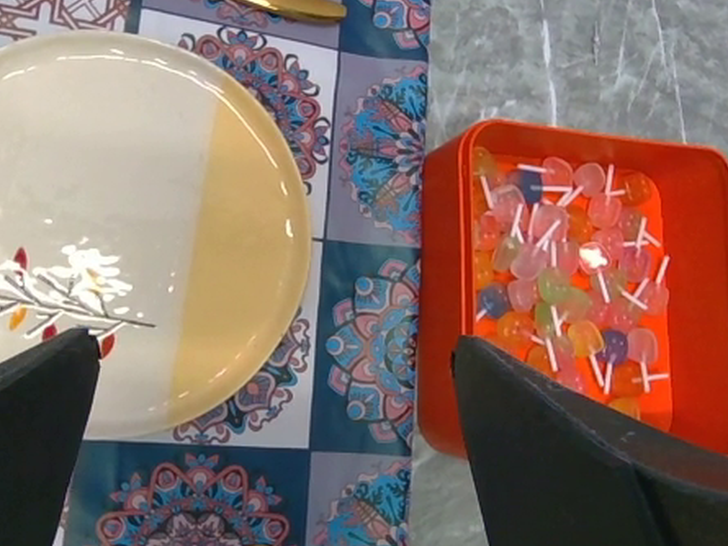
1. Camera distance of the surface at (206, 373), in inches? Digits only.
12.8
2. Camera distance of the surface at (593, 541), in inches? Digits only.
3.3
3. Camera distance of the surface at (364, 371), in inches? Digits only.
14.3
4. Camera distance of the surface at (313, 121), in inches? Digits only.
14.6
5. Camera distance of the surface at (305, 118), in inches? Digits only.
14.5
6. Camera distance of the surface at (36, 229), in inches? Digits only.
11.9
